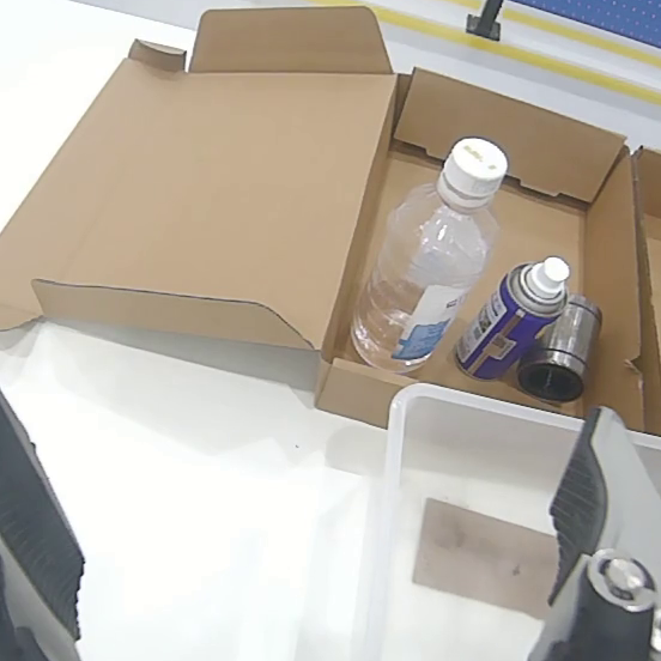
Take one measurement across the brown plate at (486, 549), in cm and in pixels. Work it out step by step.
Physical size: about 5.6 cm
Edge pixels: (473, 599), (496, 519)
Size in the image = sqrt((496 - 473)^2 + (599 - 519)^2) = 83 px
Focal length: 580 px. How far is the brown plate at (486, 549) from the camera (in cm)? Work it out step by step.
Distance from the camera = focal length * physical size / size in the image = 580 * 5.6 / 83 = 39.1 cm
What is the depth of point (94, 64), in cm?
55.6
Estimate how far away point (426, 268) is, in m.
0.33
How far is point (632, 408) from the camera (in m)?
0.39
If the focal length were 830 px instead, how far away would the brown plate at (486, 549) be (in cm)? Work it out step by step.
Distance from the camera = focal length * physical size / size in the image = 830 * 5.6 / 83 = 56.0 cm
